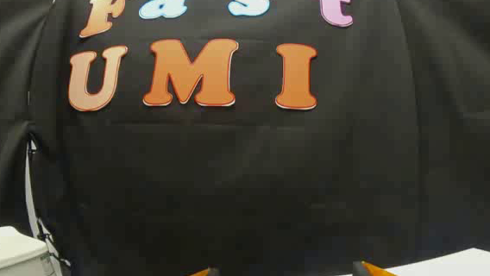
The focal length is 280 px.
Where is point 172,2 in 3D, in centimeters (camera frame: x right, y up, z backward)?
(-41.0, 82.6, -131.2)

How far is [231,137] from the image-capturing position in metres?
1.206

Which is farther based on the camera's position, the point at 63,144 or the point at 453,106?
the point at 63,144

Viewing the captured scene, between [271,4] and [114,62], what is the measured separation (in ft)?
2.773

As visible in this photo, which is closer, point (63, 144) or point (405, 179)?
point (405, 179)

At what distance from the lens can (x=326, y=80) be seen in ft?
3.949

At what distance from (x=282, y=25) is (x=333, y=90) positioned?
0.445 m

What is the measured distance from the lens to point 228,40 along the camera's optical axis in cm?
124.8

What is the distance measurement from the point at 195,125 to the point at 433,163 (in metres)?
1.102

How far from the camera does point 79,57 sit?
131.6cm

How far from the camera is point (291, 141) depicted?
118.4cm

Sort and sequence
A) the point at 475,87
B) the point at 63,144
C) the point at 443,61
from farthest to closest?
the point at 63,144 > the point at 443,61 > the point at 475,87

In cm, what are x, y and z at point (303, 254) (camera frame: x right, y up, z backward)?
(25.0, -58.9, -113.5)

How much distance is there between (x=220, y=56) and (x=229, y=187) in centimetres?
66.9

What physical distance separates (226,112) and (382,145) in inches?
28.00

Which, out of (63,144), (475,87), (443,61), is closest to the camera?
(475,87)

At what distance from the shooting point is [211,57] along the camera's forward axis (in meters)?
1.240

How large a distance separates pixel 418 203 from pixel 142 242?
1.348m

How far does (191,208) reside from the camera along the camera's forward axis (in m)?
1.200

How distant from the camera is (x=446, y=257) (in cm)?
53.5

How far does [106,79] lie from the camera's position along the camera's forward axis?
1.282m

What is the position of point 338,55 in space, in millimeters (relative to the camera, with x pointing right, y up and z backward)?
(422, 449, -1219)

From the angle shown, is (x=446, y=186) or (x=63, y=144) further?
(x=63, y=144)
